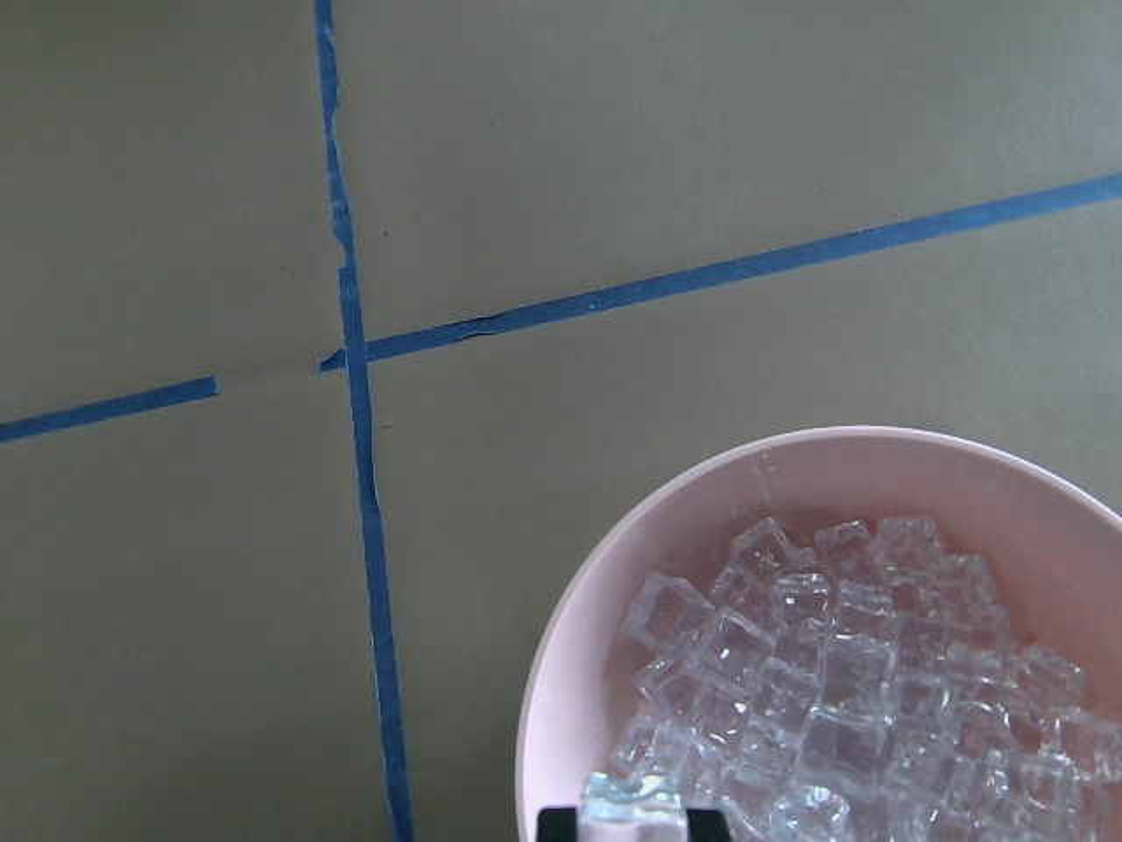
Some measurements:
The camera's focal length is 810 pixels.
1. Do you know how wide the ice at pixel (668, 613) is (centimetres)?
About 2.5 cm.
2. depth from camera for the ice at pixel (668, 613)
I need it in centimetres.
About 29.5 cm.
